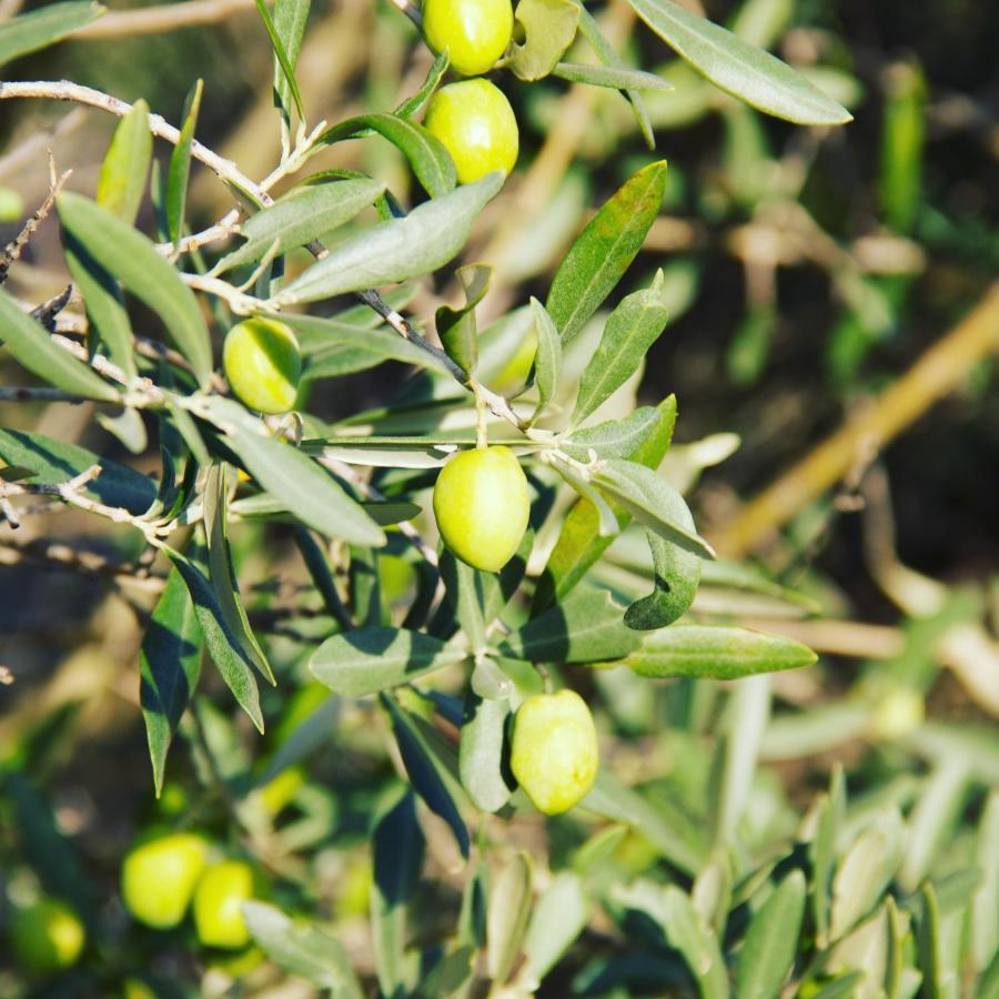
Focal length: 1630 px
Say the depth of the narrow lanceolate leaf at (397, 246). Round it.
11in
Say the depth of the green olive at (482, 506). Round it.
11in
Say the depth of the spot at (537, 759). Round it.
13in
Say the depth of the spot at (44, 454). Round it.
13in
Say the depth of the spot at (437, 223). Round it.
11in
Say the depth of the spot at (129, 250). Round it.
11in
